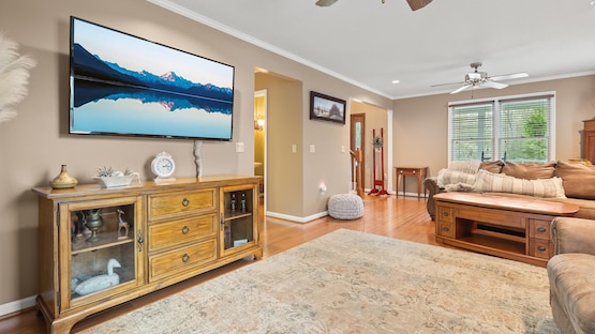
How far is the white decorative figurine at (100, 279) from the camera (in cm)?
183.8
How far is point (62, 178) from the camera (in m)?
1.81
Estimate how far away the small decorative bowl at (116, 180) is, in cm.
193.2
